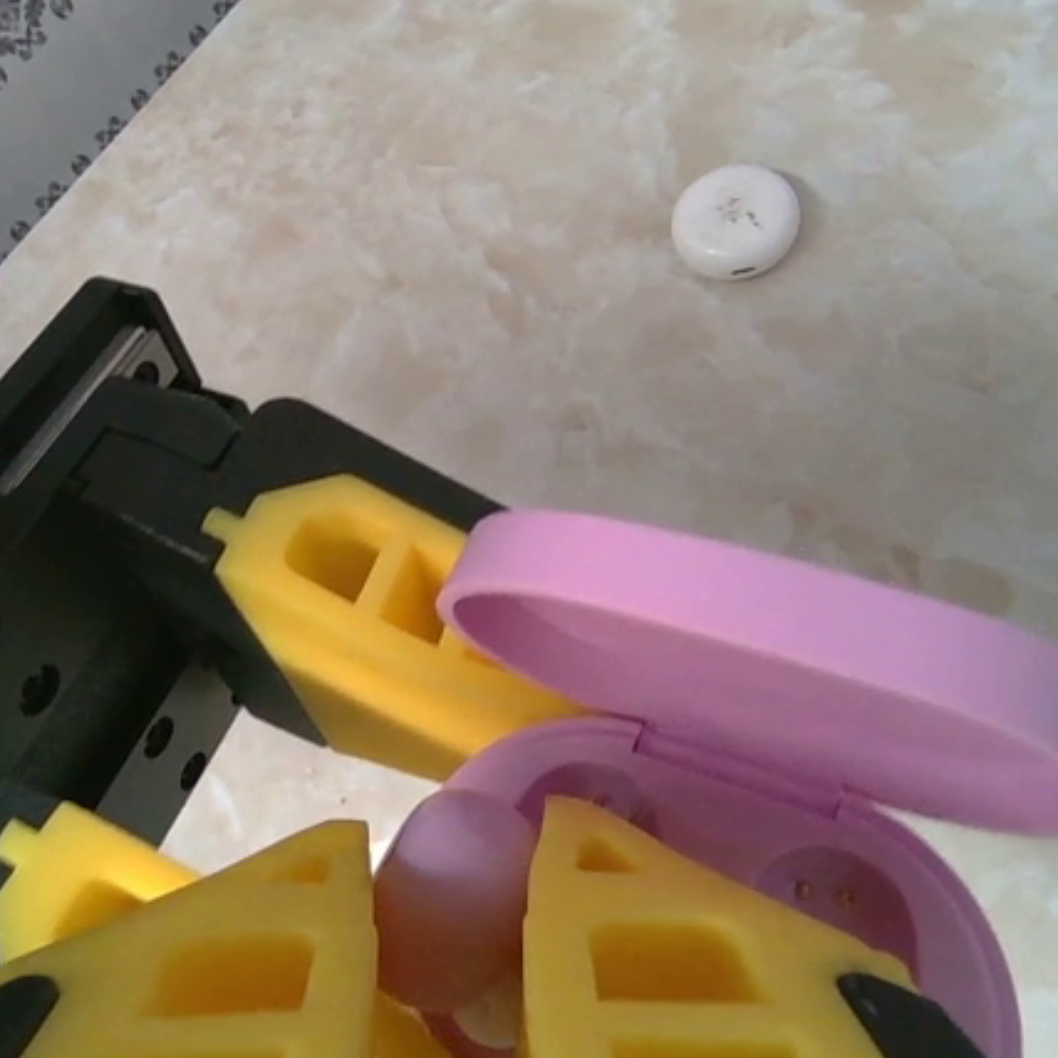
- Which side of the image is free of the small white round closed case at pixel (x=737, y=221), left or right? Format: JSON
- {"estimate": "left"}
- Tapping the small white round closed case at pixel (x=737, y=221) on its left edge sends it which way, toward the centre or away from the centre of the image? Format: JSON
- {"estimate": "away from the centre"}
